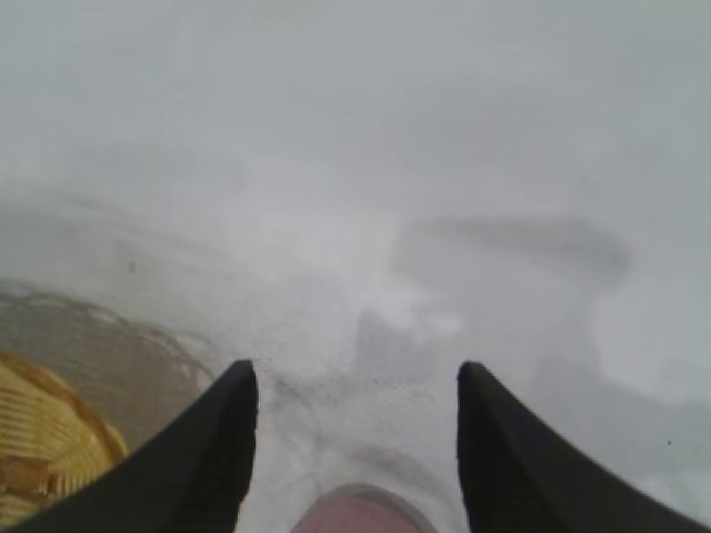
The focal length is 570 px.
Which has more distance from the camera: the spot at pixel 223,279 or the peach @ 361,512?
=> The spot at pixel 223,279 is further.
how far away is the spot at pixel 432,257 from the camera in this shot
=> Around 0.222 m.
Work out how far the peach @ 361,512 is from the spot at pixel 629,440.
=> Around 0.096 m, point to point.
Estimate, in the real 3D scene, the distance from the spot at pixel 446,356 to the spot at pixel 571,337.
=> It comes to 0.046 m.
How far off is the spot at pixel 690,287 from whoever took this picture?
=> Roughly 0.200 m from the viewpoint.
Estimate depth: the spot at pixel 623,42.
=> Maybe 0.215 m.
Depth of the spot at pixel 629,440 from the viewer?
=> About 0.199 m from the camera.
